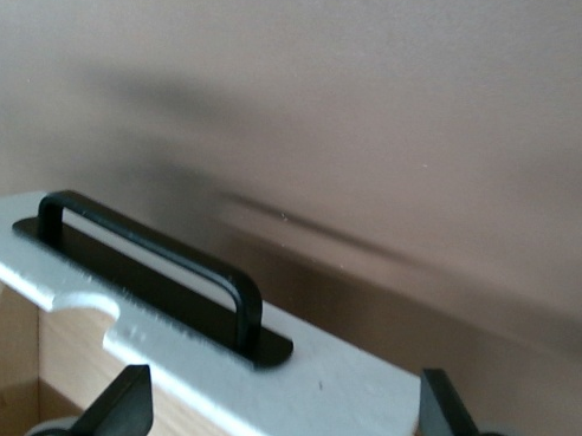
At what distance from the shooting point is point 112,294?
0.812 feet

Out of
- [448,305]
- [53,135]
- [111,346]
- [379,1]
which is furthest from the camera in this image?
[53,135]

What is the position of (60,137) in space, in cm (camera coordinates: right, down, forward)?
(-24.6, -8.7, 50.4)

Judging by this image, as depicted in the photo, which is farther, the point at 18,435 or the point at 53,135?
the point at 53,135

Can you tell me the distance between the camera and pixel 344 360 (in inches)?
8.77

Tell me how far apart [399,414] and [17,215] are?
27.0 cm

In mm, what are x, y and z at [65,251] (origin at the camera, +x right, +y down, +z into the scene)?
(-131, 19, 274)

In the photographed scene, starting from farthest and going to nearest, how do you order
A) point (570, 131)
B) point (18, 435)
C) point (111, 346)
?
point (18, 435) > point (570, 131) > point (111, 346)

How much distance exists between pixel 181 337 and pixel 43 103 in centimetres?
39.8

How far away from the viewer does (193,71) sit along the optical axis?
38.3cm

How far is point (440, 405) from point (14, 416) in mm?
418

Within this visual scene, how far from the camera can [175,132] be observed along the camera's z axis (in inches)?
16.20

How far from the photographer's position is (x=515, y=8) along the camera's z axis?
247 millimetres

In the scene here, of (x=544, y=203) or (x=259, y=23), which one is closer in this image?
(x=544, y=203)

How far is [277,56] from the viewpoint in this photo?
337mm

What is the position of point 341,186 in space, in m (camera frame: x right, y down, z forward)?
(0.037, -0.024, 0.335)

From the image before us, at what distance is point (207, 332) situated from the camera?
224mm

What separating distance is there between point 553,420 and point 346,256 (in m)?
0.178

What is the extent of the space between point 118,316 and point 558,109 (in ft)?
0.862

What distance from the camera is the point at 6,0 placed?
1.630 ft

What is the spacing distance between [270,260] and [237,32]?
18.4 centimetres

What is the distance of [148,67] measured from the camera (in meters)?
0.410

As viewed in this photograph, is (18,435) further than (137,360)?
Yes
